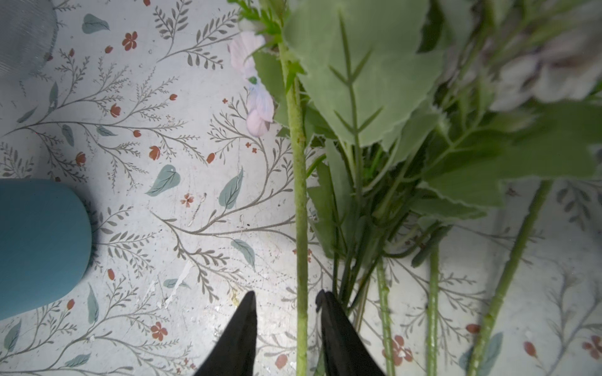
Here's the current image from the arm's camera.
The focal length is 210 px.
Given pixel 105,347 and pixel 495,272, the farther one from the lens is pixel 105,347.
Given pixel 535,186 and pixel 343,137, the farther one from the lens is pixel 535,186.
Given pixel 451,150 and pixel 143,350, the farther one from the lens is pixel 143,350.
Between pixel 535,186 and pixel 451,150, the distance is 4.3 inches.
